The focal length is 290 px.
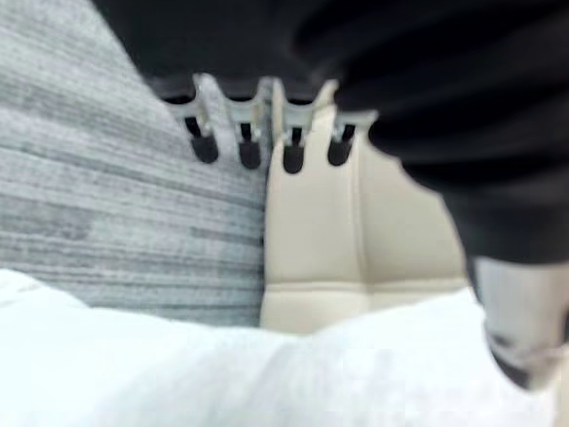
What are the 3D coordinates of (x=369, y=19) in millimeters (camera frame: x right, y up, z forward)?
(13, 30, 46)

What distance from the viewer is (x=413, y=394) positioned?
10.4 cm

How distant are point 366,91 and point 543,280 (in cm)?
6.2

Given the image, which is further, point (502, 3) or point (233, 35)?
point (233, 35)

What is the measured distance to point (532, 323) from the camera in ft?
0.257

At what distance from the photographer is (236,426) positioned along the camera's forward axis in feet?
0.372

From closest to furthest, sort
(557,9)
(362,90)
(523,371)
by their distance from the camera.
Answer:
(557,9), (362,90), (523,371)

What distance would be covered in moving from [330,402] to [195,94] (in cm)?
12.3

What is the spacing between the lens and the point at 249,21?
0.190 ft

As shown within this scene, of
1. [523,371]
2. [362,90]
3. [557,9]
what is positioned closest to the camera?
[557,9]

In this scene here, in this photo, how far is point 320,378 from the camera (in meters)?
0.115

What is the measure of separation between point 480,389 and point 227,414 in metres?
0.095

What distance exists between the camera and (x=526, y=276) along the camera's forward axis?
0.231 feet

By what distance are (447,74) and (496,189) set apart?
0.022 meters

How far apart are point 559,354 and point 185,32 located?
12.9 centimetres

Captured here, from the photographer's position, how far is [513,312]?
79mm

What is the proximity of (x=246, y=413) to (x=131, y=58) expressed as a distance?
0.127 m

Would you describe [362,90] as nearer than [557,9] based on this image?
No

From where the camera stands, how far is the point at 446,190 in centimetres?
6.1

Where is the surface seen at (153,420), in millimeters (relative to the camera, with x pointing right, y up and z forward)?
(-54, -86, 122)

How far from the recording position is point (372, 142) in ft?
0.223

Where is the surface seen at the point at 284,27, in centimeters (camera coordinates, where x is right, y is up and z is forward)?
(0.0, 3.5, 5.7)
